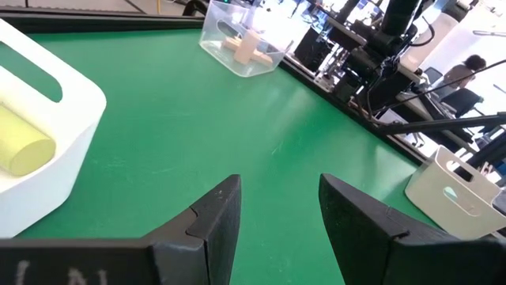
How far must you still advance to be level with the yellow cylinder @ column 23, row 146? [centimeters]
5.6 cm in the pointing direction.
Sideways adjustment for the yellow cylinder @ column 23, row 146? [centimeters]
Probably 16.0 cm left.
